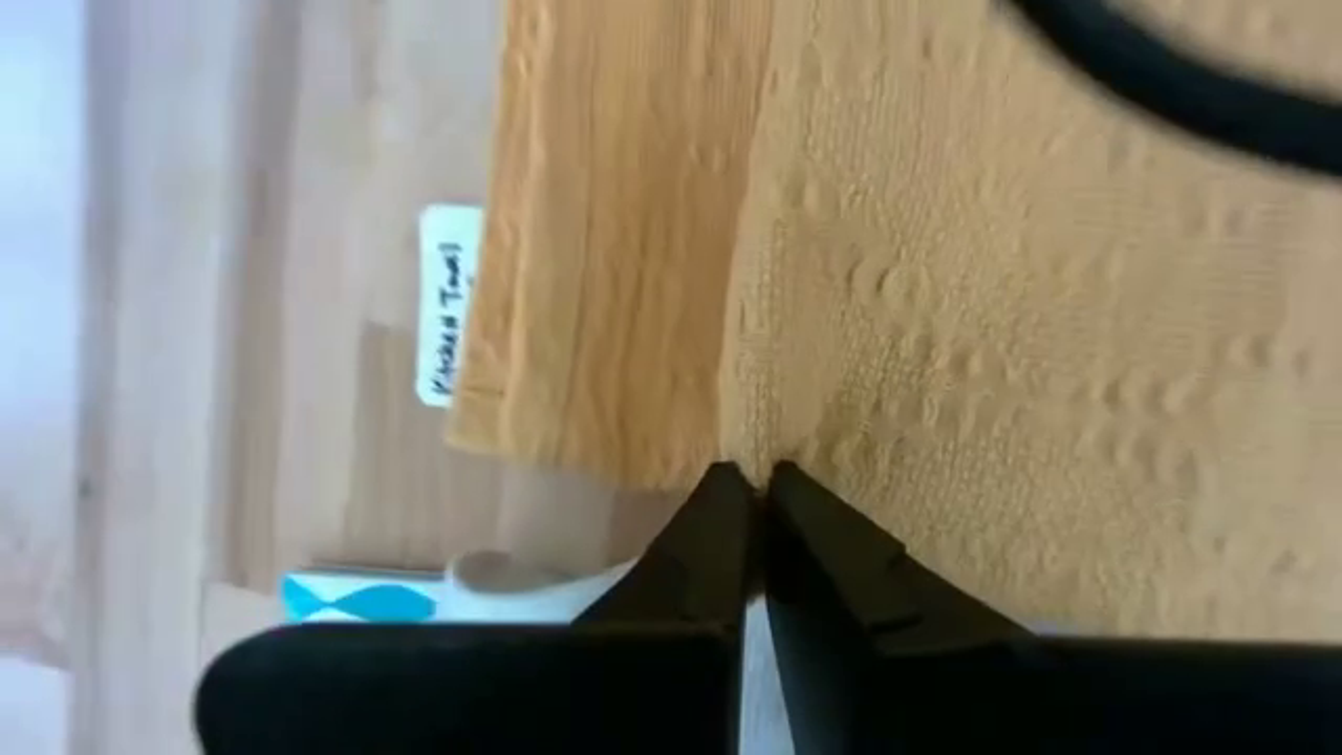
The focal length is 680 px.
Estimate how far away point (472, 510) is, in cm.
17.5
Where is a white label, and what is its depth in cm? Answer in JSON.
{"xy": [447, 305], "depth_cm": 17.1}
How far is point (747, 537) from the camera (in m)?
0.080
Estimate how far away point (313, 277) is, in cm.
17.8
